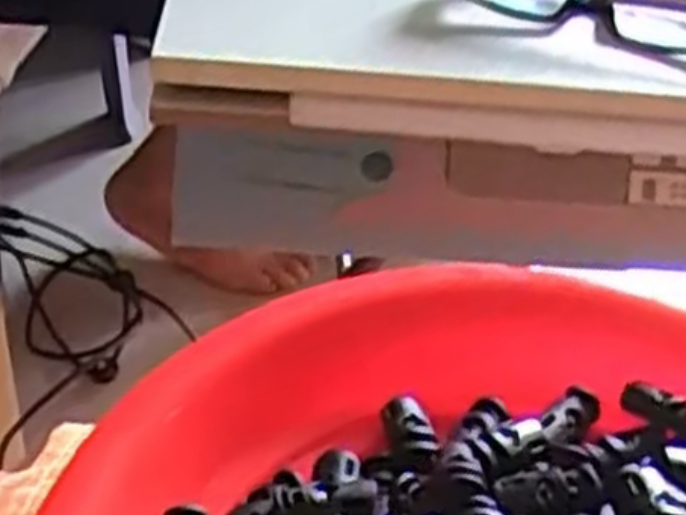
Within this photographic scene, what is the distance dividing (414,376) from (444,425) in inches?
0.70

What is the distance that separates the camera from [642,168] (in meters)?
0.608

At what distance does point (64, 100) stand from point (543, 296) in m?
1.130

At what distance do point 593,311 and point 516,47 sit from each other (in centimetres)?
18.2

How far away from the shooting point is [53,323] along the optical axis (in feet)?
3.531

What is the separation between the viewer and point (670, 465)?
1.114 feet

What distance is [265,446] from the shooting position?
1.147 ft

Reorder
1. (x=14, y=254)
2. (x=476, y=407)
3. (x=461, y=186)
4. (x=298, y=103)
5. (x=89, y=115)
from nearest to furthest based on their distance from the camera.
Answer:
(x=476, y=407)
(x=298, y=103)
(x=461, y=186)
(x=14, y=254)
(x=89, y=115)

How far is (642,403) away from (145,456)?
0.499 feet

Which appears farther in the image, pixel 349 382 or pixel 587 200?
pixel 587 200

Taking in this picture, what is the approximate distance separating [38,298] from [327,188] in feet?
1.722

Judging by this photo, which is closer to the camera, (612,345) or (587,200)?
(612,345)

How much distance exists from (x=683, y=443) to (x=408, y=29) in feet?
0.801

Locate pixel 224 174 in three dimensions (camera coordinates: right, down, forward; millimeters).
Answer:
(-58, -41, 592)

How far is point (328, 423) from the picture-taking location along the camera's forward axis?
363 millimetres

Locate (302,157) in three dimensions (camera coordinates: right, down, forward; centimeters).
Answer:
(-2.0, -4.9, 59.3)

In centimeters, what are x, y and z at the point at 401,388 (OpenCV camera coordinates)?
(1.8, 4.0, 37.1)

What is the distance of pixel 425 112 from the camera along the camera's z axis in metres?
0.504

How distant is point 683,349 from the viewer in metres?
0.372

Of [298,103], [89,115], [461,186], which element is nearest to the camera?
[298,103]

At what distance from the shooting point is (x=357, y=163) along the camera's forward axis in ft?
1.983

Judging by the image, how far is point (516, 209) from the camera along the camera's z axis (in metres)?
0.623

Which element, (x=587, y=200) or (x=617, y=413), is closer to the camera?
(x=617, y=413)
